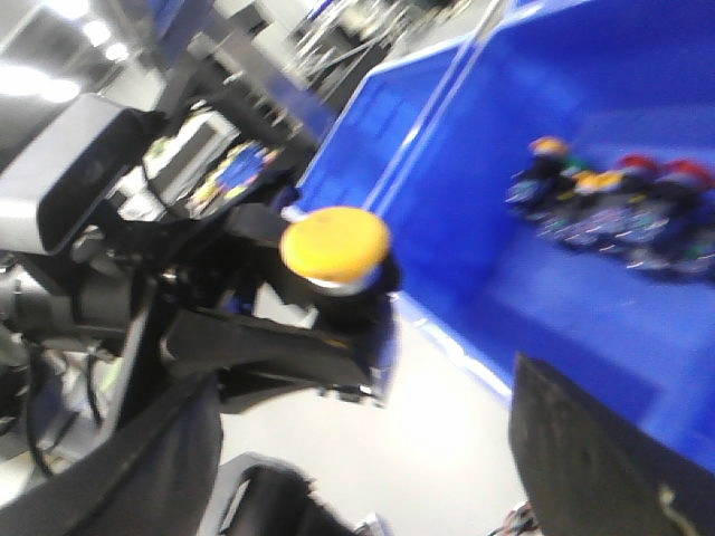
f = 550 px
Question: The yellow button near column 339, row 245 sideways from the fingers: how far? Report lengths in cm.
Answer: left: 0.9cm

Question: Quick one: in the hand's frame, is the yellow button near column 339, row 245 up or down from the tool line, and how far? Report lengths in cm.
Answer: up: 0.8cm

Question: By how much should the gripper move forward to bring its tips level with the yellow button near column 339, row 245?
[1] 16.7cm [2] 72.3cm [3] 34.7cm [4] 8.0cm
Answer: 4

